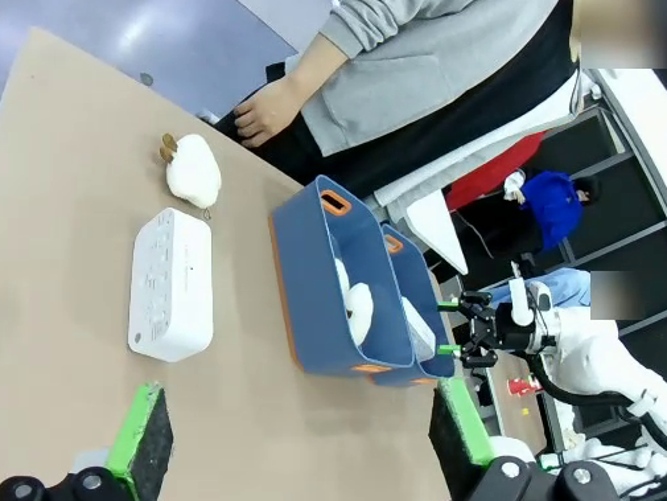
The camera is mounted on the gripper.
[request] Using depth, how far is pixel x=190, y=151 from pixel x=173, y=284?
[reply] around 21.2 centimeters
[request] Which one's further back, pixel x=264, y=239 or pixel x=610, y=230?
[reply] pixel x=610, y=230
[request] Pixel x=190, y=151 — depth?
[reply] around 53.6 centimeters
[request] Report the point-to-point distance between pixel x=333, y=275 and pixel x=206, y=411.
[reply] around 23.7 centimeters
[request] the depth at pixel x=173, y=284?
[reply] around 38.5 centimeters
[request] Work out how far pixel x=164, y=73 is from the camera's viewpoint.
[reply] around 203.9 centimeters
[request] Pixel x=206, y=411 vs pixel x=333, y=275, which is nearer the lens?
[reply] pixel x=206, y=411
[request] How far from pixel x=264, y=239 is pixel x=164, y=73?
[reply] around 173.9 centimeters
